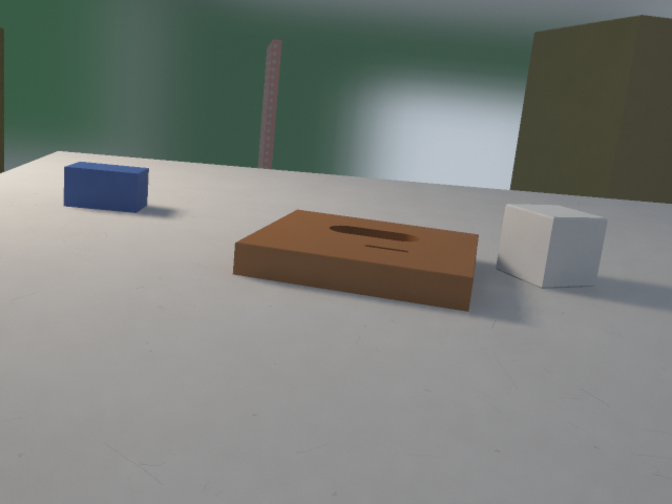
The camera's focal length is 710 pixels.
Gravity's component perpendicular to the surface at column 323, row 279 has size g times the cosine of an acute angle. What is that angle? Approx. 90°
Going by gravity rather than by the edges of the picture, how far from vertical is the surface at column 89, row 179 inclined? Approx. 0°
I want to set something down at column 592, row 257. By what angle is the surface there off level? Approx. 90°
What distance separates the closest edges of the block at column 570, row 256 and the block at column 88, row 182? Approx. 26.0cm
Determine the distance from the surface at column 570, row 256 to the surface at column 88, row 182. Approx. 33.6cm
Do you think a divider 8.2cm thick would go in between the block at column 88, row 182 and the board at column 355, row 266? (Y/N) Y
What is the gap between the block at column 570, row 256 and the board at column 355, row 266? Approx. 1.4cm
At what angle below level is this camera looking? Approx. 13°
